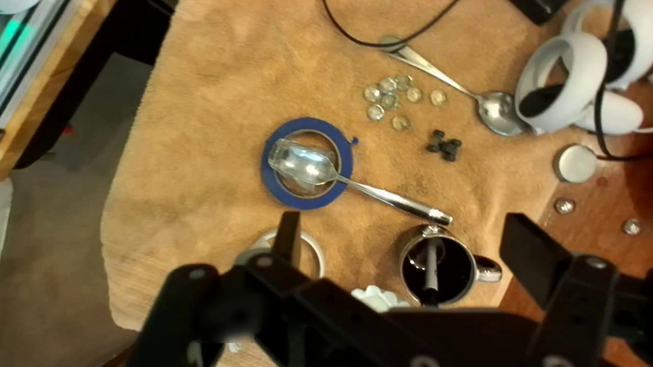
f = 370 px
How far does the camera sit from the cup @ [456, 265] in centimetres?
40.4
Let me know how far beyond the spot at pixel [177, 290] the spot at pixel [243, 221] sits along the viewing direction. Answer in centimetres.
37.5
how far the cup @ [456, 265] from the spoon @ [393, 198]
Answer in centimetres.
9.9
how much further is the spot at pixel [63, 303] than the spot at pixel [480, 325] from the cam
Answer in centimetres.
137.9
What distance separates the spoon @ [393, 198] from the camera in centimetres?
42.8
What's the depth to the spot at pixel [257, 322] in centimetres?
11.6
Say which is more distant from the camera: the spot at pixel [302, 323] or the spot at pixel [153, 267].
spot at pixel [153, 267]
